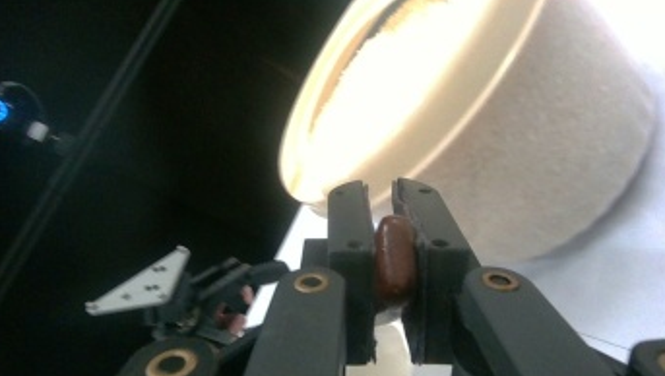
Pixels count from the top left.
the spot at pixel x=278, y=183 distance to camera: 55.1 in.
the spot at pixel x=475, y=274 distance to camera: 2.9 in.
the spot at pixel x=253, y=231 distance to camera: 54.0 in.
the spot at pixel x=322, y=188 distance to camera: 8.0 in.
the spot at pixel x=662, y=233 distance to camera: 8.1 in.
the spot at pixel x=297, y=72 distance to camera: 55.6 in.
